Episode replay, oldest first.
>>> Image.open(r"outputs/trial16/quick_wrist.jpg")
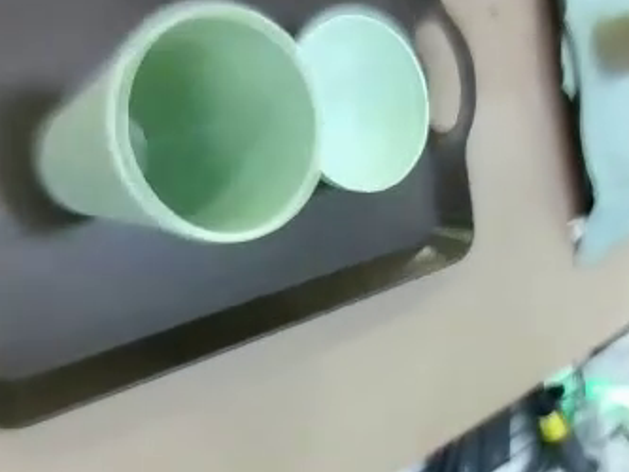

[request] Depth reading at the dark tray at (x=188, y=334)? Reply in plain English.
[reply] Roughly 40.5 centimetres.
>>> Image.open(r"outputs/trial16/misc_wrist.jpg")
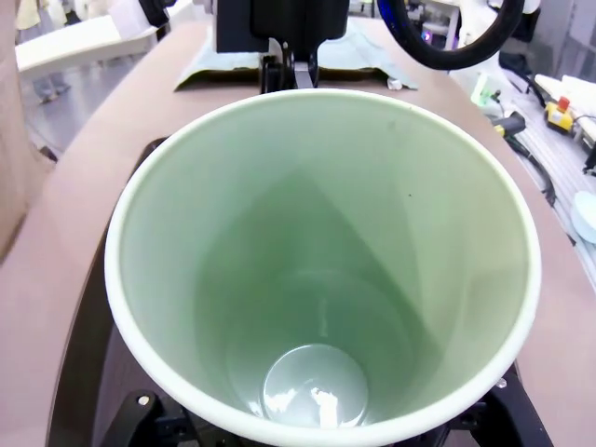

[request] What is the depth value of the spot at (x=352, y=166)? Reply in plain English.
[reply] Somewhere near 12.9 centimetres.
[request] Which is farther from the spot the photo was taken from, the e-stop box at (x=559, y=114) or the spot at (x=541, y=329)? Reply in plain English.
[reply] It's the e-stop box at (x=559, y=114).
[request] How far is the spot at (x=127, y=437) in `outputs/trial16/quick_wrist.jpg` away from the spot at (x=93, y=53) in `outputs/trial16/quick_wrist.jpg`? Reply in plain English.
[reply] Roughly 22.7 centimetres in a straight line.
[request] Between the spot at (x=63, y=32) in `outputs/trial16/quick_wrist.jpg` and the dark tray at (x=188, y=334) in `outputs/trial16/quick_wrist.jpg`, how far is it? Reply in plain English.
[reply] Roughly 19.2 centimetres in a straight line.
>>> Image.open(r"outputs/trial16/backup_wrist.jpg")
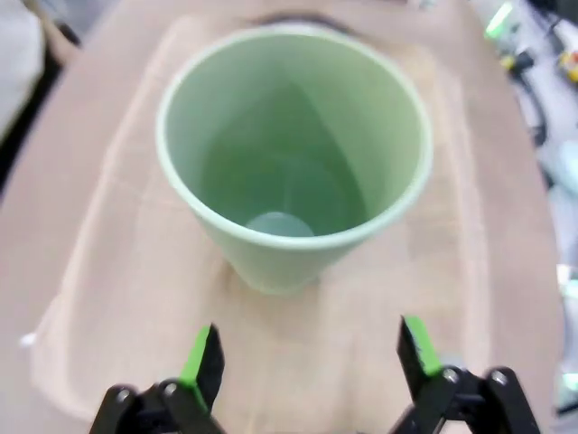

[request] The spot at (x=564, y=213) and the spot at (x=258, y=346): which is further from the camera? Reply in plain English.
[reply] I think the spot at (x=564, y=213).
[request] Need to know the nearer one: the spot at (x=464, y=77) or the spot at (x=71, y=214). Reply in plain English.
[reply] That's the spot at (x=71, y=214).
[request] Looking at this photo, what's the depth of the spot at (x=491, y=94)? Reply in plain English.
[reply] It's 34.9 centimetres away.
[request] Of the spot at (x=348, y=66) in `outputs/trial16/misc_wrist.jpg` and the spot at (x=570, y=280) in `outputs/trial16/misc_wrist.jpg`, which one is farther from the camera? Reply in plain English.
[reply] The spot at (x=348, y=66) in `outputs/trial16/misc_wrist.jpg` is farther.
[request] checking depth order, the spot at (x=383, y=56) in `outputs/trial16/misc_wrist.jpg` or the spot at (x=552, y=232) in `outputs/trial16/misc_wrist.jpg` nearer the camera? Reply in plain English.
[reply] The spot at (x=552, y=232) in `outputs/trial16/misc_wrist.jpg`, by the look of it.
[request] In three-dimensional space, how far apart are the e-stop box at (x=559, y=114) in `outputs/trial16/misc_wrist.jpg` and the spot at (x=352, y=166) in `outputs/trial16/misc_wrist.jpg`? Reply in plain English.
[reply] Close to 97.5 centimetres.
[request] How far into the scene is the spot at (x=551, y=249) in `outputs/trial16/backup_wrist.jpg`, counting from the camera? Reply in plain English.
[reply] Its depth is about 27.5 centimetres.
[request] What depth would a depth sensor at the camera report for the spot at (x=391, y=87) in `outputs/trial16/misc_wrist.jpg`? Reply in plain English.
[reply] It's 47.6 centimetres away.
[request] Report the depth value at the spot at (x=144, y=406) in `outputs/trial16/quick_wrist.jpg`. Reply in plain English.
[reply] The camera is 40.1 centimetres from the spot at (x=144, y=406) in `outputs/trial16/quick_wrist.jpg`.
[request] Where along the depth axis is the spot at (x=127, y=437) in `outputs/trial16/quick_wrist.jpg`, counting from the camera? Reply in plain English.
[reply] 39.4 centimetres or so.
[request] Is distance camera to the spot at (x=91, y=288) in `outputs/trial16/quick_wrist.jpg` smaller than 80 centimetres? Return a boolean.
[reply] true
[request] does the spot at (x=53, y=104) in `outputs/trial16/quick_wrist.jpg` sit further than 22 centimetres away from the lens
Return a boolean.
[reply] true
